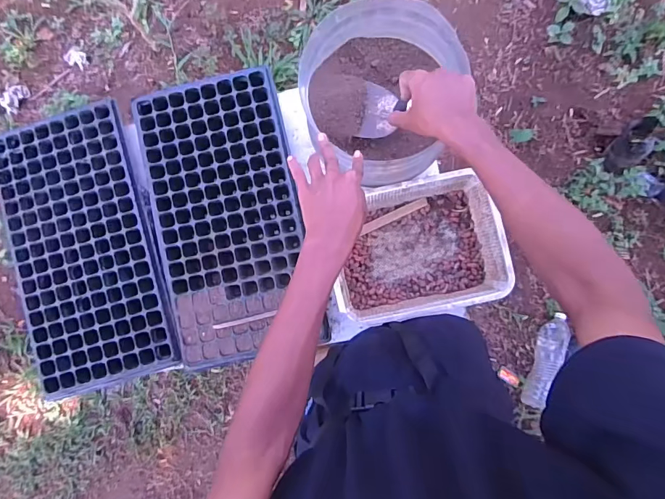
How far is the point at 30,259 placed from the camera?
29.69 inches

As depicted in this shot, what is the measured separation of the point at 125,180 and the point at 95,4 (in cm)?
137.3

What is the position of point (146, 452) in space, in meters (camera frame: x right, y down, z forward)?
(-0.731, 0.794, 1.554)

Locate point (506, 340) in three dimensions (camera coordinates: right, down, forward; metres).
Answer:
(0.602, 0.316, 1.427)

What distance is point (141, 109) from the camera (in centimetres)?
76.6

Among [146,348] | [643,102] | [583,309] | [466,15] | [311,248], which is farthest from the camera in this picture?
[466,15]

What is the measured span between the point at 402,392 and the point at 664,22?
1.547 metres

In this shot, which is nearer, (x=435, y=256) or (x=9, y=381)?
(x=435, y=256)

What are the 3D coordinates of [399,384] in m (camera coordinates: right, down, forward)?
(0.080, 0.163, 0.491)

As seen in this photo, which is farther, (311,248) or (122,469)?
(122,469)

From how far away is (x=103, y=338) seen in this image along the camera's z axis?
2.438 feet

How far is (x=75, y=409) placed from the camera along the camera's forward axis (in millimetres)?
1546

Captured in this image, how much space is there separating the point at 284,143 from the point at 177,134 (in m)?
0.206

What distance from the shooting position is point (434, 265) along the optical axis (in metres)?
0.748

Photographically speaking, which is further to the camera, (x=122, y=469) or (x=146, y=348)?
(x=122, y=469)

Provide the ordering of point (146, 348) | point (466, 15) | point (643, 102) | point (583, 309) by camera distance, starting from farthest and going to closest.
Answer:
point (466, 15) > point (643, 102) > point (146, 348) > point (583, 309)

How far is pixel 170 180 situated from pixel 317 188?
0.389 metres

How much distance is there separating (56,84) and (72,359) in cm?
142.9

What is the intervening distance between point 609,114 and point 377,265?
1155 mm

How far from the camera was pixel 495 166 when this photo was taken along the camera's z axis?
1.427 ft

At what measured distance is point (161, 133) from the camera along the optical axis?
0.759 meters

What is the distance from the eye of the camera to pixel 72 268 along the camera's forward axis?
75.0cm

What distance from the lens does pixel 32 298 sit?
29.57 inches
